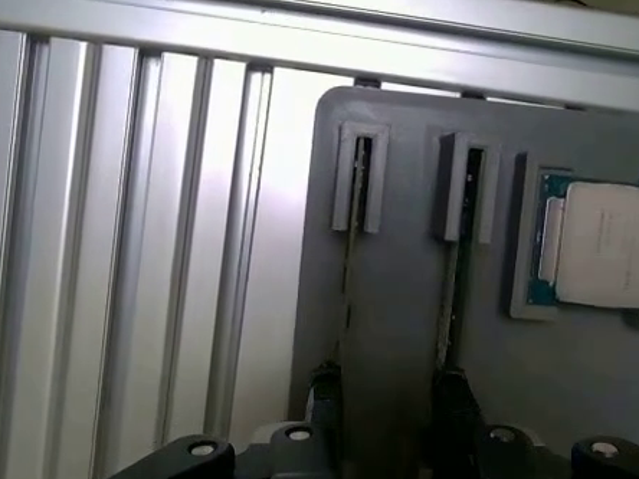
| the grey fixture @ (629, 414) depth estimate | 206 mm |
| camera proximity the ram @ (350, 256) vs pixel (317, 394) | pixel (317, 394) |
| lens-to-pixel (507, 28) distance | 202 mm |
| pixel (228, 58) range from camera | 203 mm |
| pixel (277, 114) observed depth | 203 mm |
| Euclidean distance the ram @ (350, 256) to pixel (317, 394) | 67 mm |
